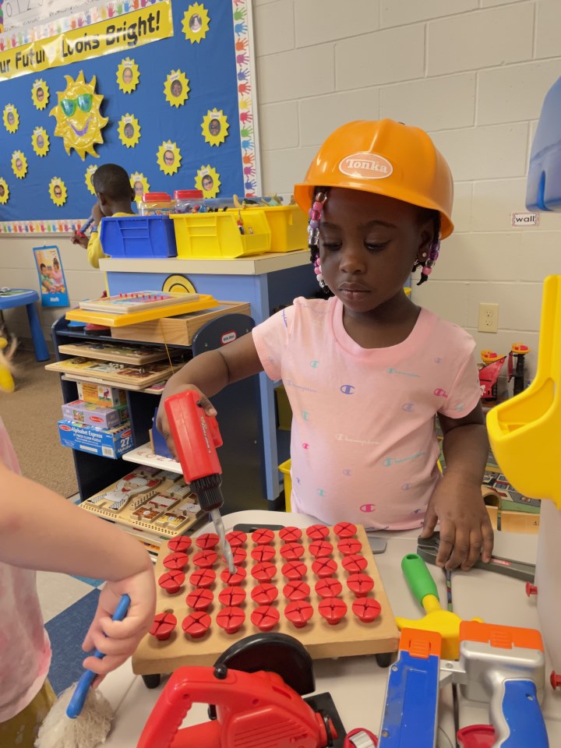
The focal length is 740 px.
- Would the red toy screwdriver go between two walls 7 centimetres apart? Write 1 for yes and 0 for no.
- 1
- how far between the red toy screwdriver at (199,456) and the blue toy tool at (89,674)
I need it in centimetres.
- 27.9 centimetres.
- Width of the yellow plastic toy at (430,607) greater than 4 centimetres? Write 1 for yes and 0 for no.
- 1
